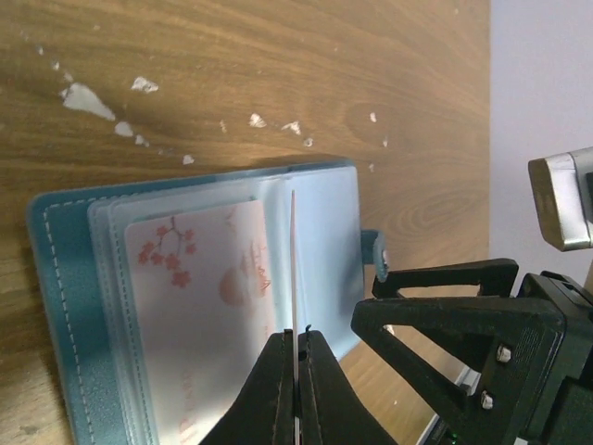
Which object, the point at (493, 416) or the point at (527, 17), has more distance to the camera?
=> the point at (527, 17)
What is the true 3D distance from the point at (501, 334) to the point at (449, 192)?
=> 251 mm
depth of the point at (94, 423)
=> 99 mm
